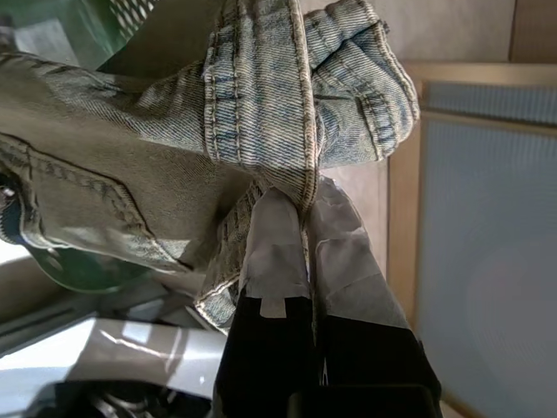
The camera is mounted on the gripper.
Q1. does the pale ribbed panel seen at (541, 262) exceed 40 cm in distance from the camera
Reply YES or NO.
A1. YES

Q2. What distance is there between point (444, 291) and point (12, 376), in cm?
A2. The distance from point (444, 291) to point (12, 376) is 101.6 cm.

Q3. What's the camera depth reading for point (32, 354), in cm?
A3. The range from the camera to point (32, 354) is 50.2 cm.

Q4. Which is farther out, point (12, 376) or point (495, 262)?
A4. Of point (12, 376) and point (495, 262), the one sitting further away is point (495, 262).

